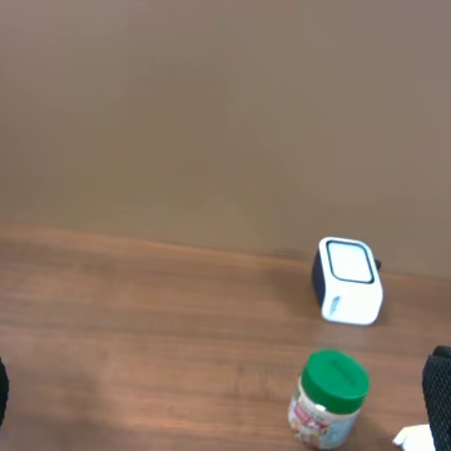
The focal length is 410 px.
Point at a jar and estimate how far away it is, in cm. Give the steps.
Location: (332, 388)
Opposite edges: (297, 387), (357, 412)
Span in pixels = sqrt((357 - 297)^2 + (412 - 387)^2) = 65 px
Physical span ≈ 6.2 cm
Distance = focal length * physical span / span in pixels = 410 * 6.2 / 65 = 39.1 cm
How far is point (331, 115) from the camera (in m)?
0.65
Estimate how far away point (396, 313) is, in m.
0.67
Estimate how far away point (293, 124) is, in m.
0.65
